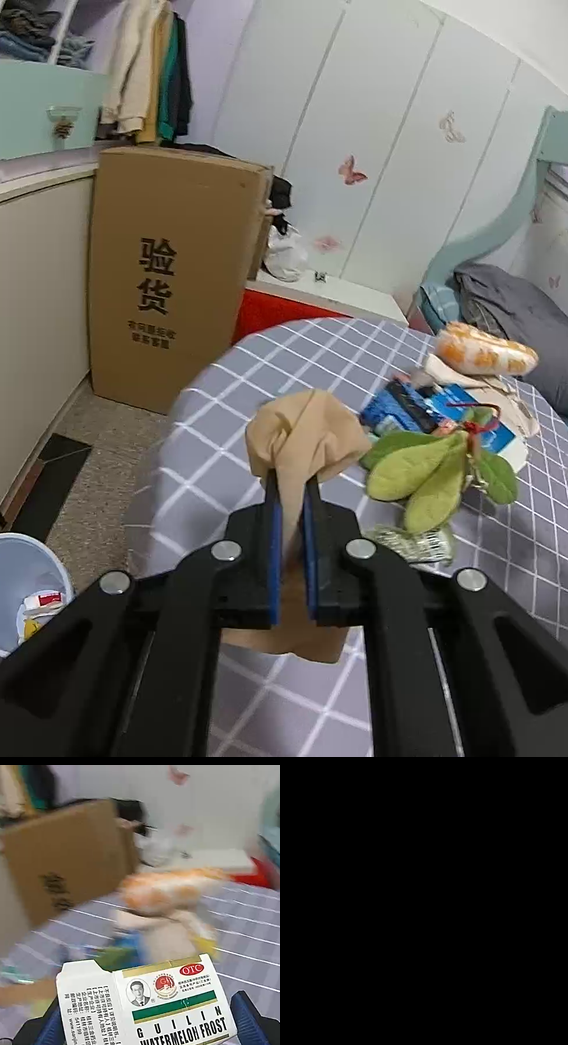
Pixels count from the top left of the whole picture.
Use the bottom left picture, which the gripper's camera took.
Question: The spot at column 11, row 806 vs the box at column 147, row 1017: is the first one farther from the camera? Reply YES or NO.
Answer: YES

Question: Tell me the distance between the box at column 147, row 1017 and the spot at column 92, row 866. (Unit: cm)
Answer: That's roughly 91.0 cm.

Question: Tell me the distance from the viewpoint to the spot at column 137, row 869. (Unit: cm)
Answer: 140.2 cm or so.

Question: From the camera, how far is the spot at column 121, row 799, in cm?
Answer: The spot at column 121, row 799 sits about 148.3 cm away.

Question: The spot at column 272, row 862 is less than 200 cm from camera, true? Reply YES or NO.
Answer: YES

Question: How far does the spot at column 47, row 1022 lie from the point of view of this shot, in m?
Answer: Looks like 0.083 m.

